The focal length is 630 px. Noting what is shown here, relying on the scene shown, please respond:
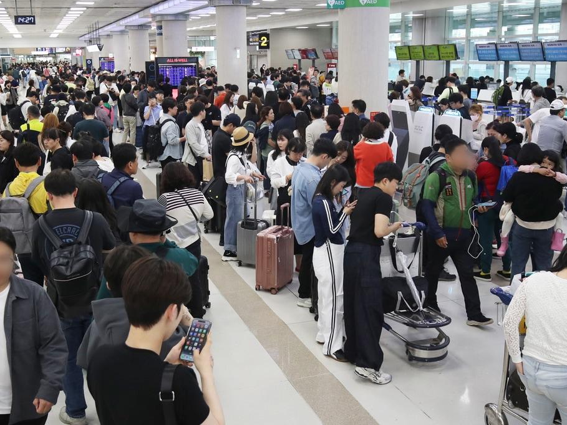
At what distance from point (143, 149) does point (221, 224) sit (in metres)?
6.61

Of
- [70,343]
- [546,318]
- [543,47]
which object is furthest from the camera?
[543,47]

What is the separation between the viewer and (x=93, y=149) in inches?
244

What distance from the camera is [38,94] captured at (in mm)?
15685

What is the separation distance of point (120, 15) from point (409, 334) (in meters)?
27.9

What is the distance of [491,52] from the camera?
68.8 feet

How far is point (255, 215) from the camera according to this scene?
7756 mm

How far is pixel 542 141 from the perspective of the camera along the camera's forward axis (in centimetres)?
1006

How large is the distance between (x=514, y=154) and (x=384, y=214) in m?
3.81

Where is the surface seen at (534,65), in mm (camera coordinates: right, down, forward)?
(9159, -5396, 23380)

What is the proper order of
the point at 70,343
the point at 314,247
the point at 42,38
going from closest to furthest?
the point at 70,343 < the point at 314,247 < the point at 42,38

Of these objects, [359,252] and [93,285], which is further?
[359,252]

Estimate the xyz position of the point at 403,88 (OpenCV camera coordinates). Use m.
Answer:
(3.56, -3.70, 18.77)

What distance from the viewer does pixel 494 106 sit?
1473 cm

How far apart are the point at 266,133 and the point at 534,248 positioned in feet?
16.2

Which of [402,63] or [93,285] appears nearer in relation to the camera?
[93,285]

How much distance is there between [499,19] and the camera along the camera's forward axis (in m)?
24.3

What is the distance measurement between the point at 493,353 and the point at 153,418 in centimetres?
421

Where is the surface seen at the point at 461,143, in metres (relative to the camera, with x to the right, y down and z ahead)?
(1.58, -0.61, 5.67)

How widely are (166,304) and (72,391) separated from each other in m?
2.64

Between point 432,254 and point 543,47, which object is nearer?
point 432,254

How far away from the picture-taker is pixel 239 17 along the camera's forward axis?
1903 centimetres

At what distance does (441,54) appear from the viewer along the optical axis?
22.5m
